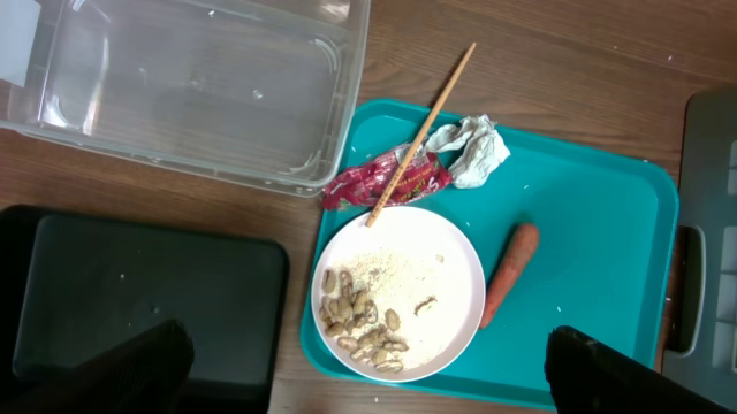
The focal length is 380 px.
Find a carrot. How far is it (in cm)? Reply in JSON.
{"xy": [525, 239], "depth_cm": 40.7}
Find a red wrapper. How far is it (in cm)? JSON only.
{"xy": [357, 188], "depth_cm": 38.6}
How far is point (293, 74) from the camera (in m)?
0.404
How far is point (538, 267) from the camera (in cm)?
43.4
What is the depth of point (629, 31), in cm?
45.7
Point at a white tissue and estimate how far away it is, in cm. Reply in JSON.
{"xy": [477, 136], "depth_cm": 37.2}
